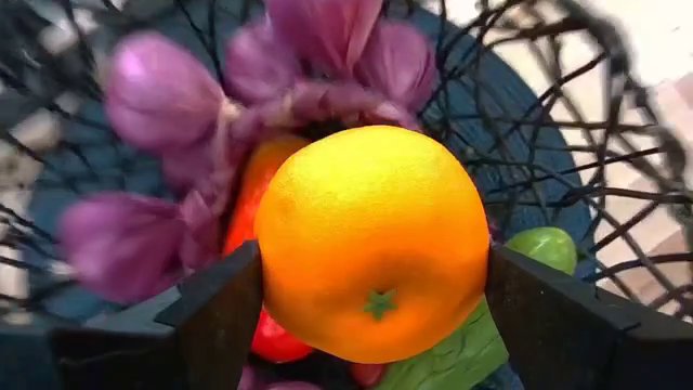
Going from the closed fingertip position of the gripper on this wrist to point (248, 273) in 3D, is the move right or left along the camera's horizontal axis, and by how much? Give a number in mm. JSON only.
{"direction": "left", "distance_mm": 35}

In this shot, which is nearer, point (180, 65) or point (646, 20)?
point (180, 65)

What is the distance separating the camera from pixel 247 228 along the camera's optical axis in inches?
6.04

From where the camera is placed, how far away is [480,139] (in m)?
0.238

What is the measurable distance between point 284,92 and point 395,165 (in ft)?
0.257

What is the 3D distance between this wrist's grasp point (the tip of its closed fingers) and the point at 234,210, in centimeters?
8.0

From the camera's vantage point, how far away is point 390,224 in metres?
0.088

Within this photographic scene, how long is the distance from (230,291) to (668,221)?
0.966 ft

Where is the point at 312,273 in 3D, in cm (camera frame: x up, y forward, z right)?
(-1.9, 9.0, -0.9)

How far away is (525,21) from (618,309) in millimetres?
242

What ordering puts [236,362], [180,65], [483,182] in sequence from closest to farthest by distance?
[236,362]
[180,65]
[483,182]

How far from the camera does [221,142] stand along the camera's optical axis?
0.497 feet

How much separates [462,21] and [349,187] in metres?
0.210

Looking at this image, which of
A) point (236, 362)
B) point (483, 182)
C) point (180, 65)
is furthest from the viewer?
point (483, 182)

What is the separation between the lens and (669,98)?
24.1 cm

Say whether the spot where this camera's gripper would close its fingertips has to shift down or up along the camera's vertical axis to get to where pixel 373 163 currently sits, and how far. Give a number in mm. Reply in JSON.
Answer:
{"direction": "up", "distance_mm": 28}

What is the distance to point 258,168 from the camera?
158mm

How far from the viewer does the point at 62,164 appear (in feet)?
0.684

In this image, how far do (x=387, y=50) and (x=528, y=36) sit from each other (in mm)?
146

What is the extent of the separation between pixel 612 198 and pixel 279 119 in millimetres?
231

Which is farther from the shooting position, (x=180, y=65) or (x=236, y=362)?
(x=180, y=65)

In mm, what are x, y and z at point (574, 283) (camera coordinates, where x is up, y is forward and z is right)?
(-19, 76, 50)

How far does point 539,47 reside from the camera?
0.243m

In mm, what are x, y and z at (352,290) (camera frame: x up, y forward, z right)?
(-24, 91, 1)

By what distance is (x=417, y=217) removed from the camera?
0.293 ft

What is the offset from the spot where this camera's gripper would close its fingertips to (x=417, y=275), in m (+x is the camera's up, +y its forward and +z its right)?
(-0.002, -0.016, 0.008)

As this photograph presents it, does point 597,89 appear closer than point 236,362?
No
